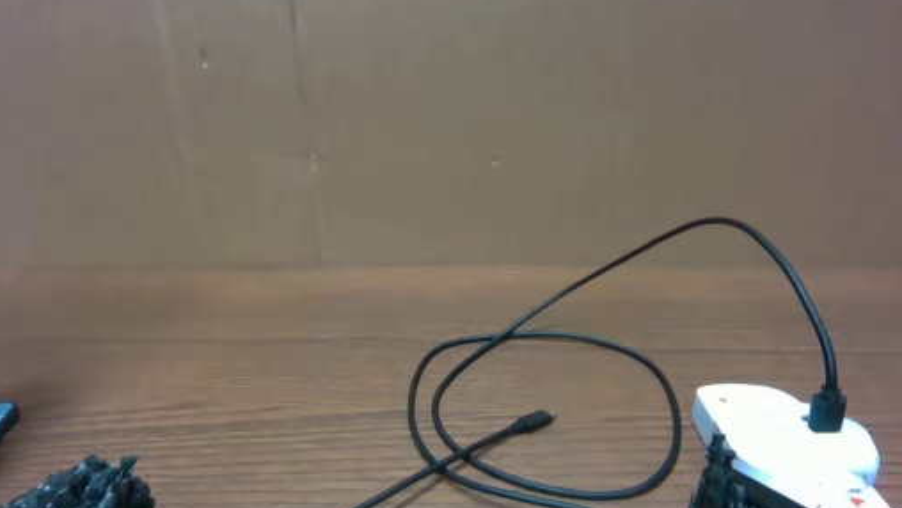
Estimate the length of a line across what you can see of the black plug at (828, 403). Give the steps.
Physical size ~ 2.4 cm
Edge pixels: (823, 433), (831, 387)
Apparent size = sqrt((831 - 823)**2 + (433 - 387)**2) = 47 px
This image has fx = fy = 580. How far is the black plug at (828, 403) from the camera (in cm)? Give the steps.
Distance from the camera = focal length * physical size / apparent size = 580 * 2.4 / 47 = 29.6 cm
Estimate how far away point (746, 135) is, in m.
0.553
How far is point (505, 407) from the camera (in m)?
0.406
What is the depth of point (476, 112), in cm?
57.2
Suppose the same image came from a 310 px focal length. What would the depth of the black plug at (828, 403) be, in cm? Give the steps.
Distance from the camera = focal length * physical size / apparent size = 310 * 2.4 / 47 = 15.8 cm
